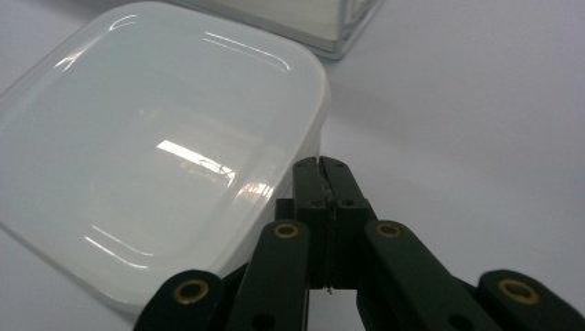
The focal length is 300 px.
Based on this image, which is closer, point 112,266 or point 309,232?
point 309,232

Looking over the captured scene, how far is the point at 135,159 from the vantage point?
0.180m

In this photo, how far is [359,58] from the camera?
0.670ft

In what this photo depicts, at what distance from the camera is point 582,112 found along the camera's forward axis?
0.171 m

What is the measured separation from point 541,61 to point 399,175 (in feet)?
0.418

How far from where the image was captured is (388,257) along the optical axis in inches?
2.45

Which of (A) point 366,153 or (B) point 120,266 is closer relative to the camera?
(B) point 120,266

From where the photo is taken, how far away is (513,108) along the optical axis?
0.578 ft

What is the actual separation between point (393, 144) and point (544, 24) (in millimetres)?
146

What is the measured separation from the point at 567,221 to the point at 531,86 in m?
0.086

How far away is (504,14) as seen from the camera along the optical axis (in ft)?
0.693

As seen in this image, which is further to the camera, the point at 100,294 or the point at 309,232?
the point at 100,294

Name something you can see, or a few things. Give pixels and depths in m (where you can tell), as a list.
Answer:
- white container [157, 153]: 0.180 m
- wire rack [324, 22]

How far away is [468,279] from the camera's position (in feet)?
0.447

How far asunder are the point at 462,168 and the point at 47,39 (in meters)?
0.321

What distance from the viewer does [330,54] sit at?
0.202 meters

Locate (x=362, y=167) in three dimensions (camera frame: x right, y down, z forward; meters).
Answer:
(0.039, 0.001, 0.167)

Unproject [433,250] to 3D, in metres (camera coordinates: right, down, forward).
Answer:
(0.068, 0.041, 0.143)
